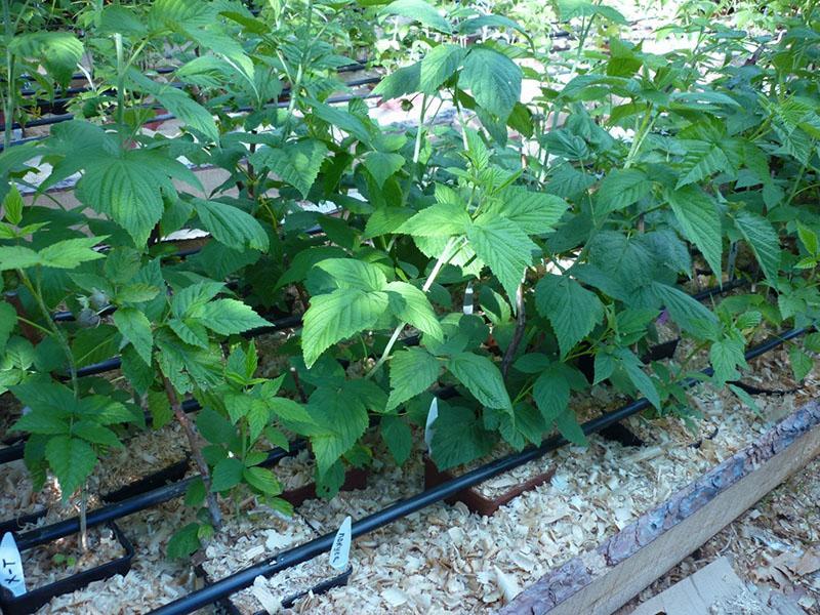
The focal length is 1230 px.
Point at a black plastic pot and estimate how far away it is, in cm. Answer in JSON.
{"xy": [150, 482], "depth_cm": 179.9}
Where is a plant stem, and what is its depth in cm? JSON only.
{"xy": [194, 451], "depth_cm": 160.8}
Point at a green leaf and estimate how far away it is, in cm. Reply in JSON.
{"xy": [127, 191], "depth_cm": 142.3}
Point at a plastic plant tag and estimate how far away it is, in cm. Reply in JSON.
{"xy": [429, 423], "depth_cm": 179.0}
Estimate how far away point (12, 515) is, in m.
1.73
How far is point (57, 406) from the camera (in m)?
1.50
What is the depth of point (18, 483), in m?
1.79
